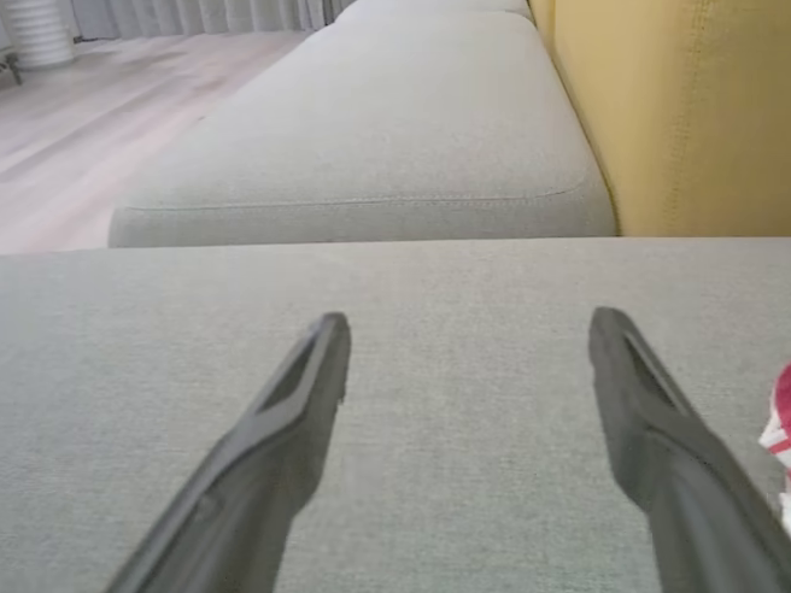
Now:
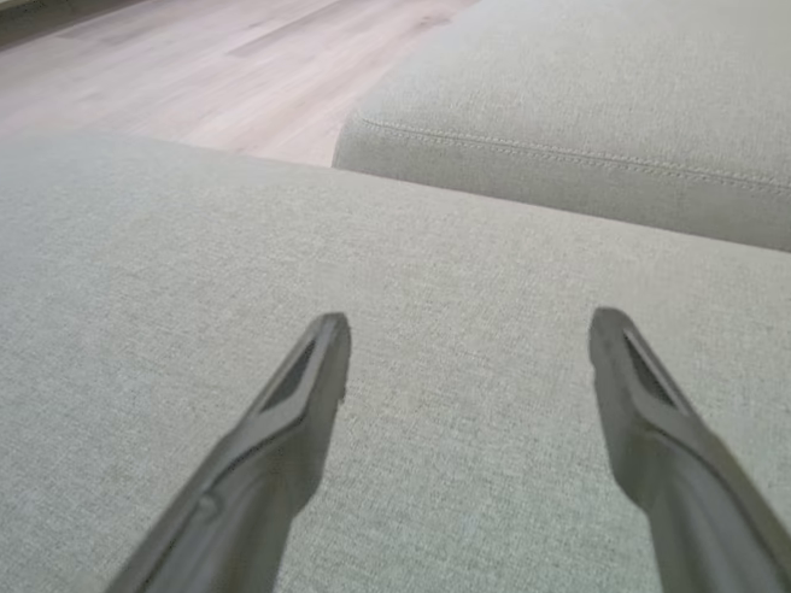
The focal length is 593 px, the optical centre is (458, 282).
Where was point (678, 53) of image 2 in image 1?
[389, 116]
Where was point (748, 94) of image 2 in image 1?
[441, 138]
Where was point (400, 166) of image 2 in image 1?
[169, 241]
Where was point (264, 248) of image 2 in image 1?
[35, 311]
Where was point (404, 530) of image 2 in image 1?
[157, 446]
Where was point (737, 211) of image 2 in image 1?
[443, 223]
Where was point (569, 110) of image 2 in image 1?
[306, 170]
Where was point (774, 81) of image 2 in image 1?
[461, 126]
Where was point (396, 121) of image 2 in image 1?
[158, 203]
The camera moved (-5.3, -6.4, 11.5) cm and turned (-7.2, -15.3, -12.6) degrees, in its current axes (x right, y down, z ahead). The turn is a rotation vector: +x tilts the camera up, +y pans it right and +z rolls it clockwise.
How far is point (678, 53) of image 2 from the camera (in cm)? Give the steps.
Match in image 1: (389, 116)
Lens distortion: small
Corrected for the turn = (389, 116) rotated by (7.2, 15.3, 12.6) degrees = (597, 36)
Shift in x = 597 − 678 = -81 px
Pixels from centre = 597 − 458 = 139 px
Depth = (focal length × move right − pixels from centre × move ahead) / shift = (593 × (-5.3) − 139 × 11.5) / (-81) = (-3142.9 − 1598.5) / (-81) = -4741.4 / (-81) = 58.5 cm
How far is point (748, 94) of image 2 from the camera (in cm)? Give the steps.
Match in image 1: (441, 138)
Lens distortion: small
Corrected for the turn = (441, 138) rotated by (7.2, 15.3, 12.6) degrees = (647, 67)
Shift in x = 647 − 748 = -101 px
Pixels from centre = 647 − 458 = 189 px
Depth = (focal length × move right − pixels from centre × move ahead) / shift = (593 × (-5.3) − 189 × 11.5) / (-101) = (-3142.9 − 2173.5) / (-101) = -5316.4 / (-101) = 52.6 cm
